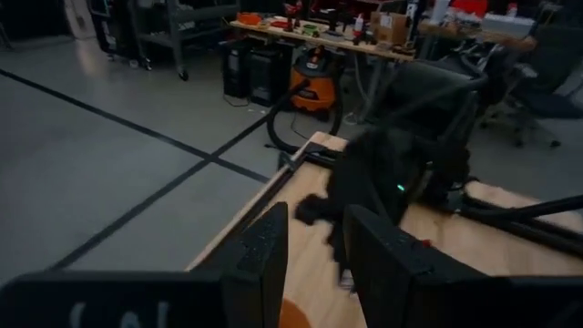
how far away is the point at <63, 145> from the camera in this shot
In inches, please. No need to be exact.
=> 95 in
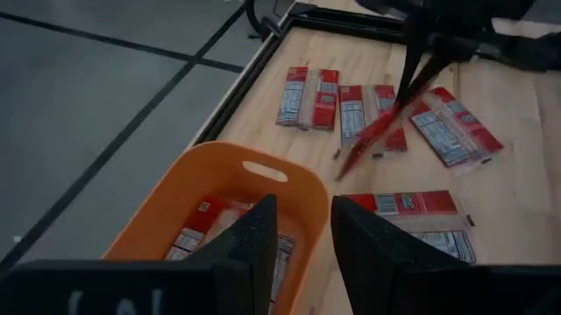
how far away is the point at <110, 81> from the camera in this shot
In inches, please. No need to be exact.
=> 83 in
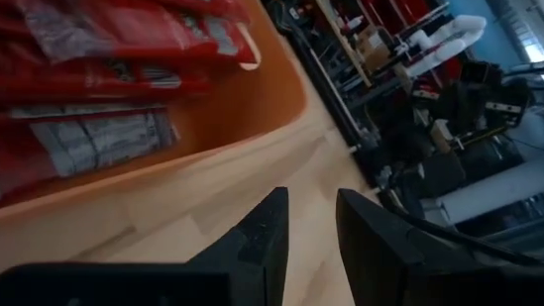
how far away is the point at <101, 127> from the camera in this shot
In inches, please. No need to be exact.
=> 8 in
